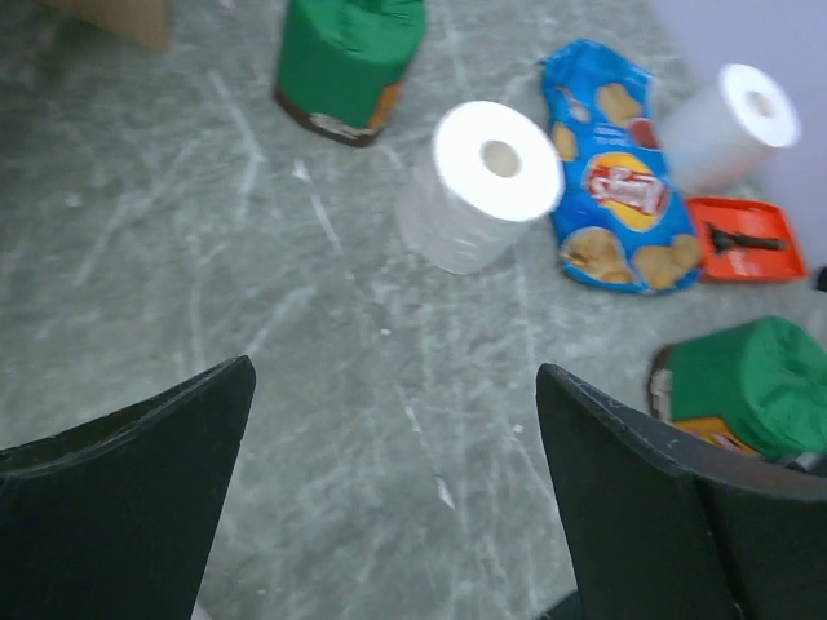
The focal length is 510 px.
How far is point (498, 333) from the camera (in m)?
0.464
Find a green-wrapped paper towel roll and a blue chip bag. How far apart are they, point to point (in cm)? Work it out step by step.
Green-wrapped paper towel roll: pixel (349, 51), depth: about 37.9 cm
Blue chip bag: pixel (627, 239), depth: about 52.4 cm
Gap across the image: about 29.7 cm
Depth gap = 52.4 - 37.9 = 14.5 cm
Total distance = sqrt(gap across the image^2 + depth gap^2) = sqrt(29.7^2 + 14.5^2) = 33.1 cm
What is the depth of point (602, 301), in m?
0.518
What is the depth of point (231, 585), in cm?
33.3
